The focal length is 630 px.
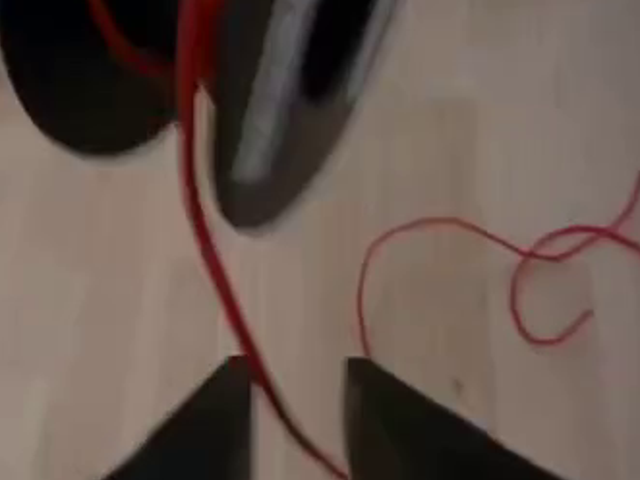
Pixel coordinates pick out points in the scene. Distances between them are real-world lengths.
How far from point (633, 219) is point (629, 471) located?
112mm

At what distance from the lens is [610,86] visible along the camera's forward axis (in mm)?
335

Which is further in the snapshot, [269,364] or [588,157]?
[588,157]

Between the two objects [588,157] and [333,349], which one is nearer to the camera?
[333,349]

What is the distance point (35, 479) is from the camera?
0.933 feet

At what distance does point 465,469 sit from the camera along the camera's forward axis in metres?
0.067

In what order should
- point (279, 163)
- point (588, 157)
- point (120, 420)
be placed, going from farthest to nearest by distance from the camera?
1. point (588, 157)
2. point (120, 420)
3. point (279, 163)

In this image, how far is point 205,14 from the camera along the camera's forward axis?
7.8 cm

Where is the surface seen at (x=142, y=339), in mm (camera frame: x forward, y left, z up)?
(310, 91, -51)

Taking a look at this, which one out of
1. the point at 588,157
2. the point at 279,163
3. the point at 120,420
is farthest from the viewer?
the point at 588,157

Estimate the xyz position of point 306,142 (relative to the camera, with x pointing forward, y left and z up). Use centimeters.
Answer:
(7.7, 0.2, 1.2)

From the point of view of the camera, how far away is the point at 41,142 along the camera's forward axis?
385 millimetres

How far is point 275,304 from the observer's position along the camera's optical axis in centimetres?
30.8

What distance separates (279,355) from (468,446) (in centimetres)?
22.8

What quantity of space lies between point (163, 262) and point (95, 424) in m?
0.091

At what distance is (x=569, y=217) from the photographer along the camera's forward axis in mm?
306

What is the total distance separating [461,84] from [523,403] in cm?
17.2

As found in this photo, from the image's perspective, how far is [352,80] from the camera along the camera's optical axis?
79 millimetres

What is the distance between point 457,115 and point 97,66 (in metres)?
0.277

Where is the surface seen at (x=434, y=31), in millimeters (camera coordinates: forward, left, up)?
(371, -63, 117)

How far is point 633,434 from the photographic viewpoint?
0.259 m

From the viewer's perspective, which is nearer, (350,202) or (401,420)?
(401,420)

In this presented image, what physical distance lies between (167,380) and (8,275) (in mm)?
123
